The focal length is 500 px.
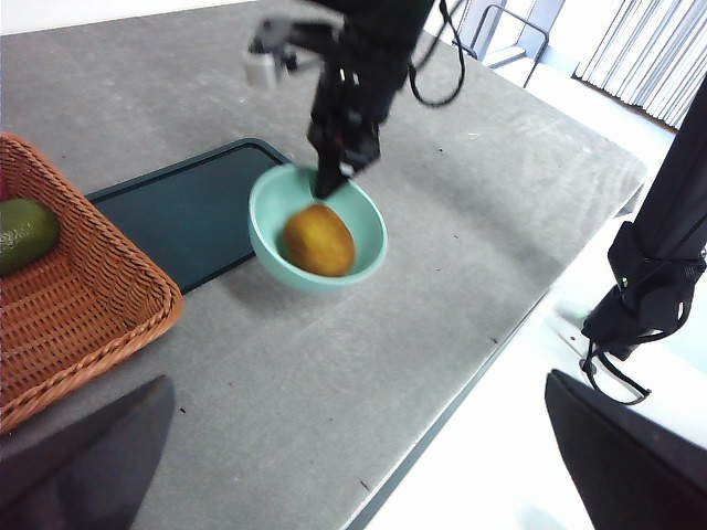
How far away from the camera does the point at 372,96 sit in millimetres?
415

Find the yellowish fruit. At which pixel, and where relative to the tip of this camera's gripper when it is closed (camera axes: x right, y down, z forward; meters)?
(318, 241), offset (-0.042, -0.053, 0.353)

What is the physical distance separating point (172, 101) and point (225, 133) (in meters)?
0.094

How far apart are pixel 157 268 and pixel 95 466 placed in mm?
352

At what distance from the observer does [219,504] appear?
0.369m

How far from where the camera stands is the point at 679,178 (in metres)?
0.433

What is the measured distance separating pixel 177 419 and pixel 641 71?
11.244ft

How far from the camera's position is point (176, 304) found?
1.321 ft

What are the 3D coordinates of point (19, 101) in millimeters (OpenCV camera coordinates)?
(-423, -204, 620)

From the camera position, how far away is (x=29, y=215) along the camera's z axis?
42.9 cm

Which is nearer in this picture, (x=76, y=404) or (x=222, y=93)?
(x=76, y=404)

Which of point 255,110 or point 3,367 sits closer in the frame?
point 3,367

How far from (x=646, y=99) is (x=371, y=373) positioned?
3.311 meters

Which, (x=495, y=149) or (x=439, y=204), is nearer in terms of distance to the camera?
(x=439, y=204)

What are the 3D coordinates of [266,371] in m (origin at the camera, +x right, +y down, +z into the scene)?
(-0.086, 0.095, 0.450)

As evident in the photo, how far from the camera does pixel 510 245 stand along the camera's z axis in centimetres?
66.6

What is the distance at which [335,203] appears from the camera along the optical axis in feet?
1.713

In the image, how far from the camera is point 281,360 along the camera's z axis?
1.515 ft
